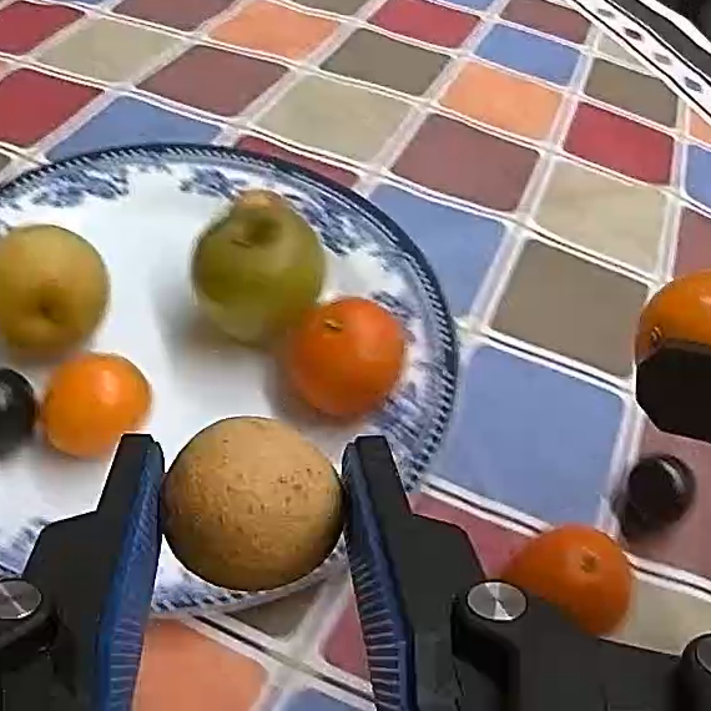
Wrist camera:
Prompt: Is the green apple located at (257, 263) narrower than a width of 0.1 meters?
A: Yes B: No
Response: A

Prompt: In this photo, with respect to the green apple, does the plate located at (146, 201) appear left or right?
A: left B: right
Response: A

